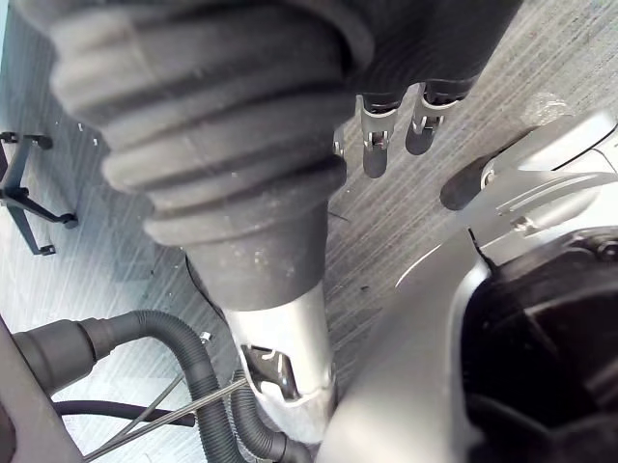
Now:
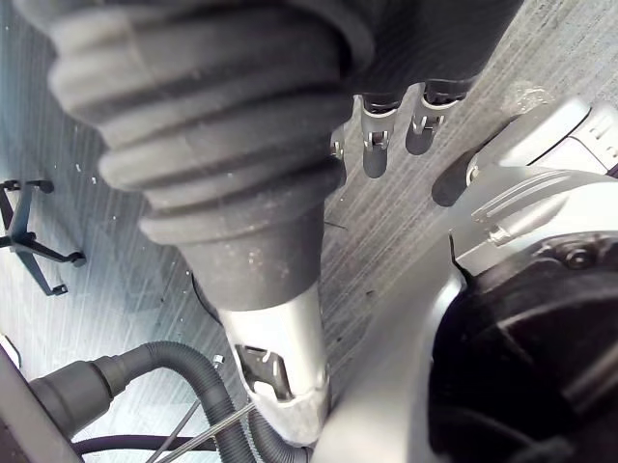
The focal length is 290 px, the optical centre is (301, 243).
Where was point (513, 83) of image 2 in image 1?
[536, 93]
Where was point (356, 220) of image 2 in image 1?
[361, 214]
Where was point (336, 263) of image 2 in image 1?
[335, 255]
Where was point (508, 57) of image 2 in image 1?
[535, 67]
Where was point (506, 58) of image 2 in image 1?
[532, 67]
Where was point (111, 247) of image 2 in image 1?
[105, 212]
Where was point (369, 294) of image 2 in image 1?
[364, 289]
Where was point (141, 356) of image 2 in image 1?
[129, 322]
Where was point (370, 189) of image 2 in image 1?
[378, 184]
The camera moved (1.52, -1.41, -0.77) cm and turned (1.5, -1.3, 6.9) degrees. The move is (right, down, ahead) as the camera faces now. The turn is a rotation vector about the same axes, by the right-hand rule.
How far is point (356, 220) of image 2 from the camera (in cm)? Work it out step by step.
Match in image 1: (361, 214)
Lens distortion: small
With the camera's turn undone = (361, 214) rotated by (-1.5, 1.3, -6.9) degrees = (364, 214)
Shift in x = 364 - 356 = 8 px, too small to triangulate
Estimated depth: about 66.0 cm
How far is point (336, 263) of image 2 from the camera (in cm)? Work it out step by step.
Match in image 1: (335, 255)
Lens distortion: small
With the camera's turn undone = (335, 255) rotated by (-1.5, 1.3, -6.9) degrees = (343, 258)
Shift in x = 343 - 336 = 7 px, too small to triangulate
Estimated depth: about 71.3 cm
